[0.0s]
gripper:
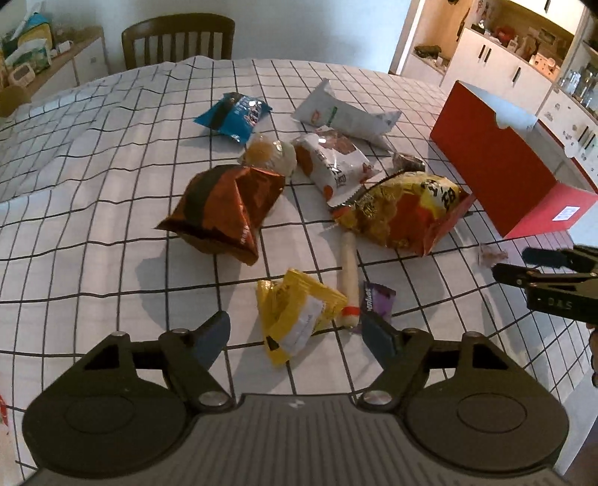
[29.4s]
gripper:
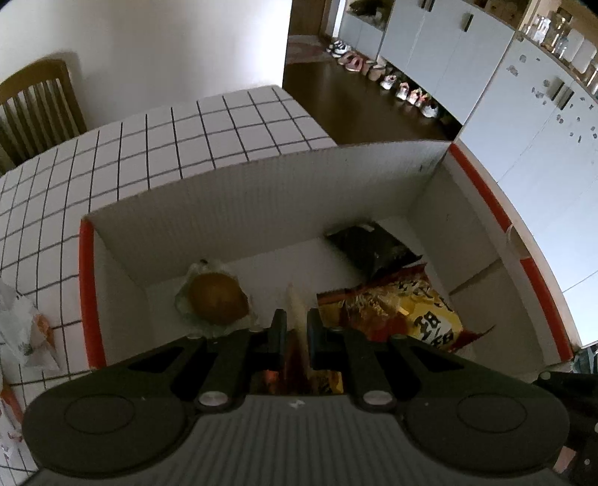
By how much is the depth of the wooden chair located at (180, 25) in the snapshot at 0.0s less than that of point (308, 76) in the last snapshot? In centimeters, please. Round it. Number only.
114
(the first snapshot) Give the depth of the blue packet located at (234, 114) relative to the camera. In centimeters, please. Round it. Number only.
29
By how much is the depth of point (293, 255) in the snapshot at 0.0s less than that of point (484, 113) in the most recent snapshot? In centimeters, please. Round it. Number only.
108
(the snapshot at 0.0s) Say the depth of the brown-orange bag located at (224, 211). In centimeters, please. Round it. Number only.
18
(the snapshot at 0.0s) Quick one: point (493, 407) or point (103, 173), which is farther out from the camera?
point (103, 173)
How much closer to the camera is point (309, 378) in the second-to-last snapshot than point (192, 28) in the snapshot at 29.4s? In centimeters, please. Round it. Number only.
52
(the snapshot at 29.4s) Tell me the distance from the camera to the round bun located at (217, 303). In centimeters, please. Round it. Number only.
20
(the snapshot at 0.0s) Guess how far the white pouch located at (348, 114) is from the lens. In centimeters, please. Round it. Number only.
31
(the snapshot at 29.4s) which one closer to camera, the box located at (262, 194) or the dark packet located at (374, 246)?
box
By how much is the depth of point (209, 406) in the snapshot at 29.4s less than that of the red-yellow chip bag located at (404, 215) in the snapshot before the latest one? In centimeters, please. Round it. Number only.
15
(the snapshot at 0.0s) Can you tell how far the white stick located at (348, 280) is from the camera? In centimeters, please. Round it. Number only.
21
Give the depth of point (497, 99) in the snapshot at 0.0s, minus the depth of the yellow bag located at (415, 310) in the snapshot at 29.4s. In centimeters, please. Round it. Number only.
16
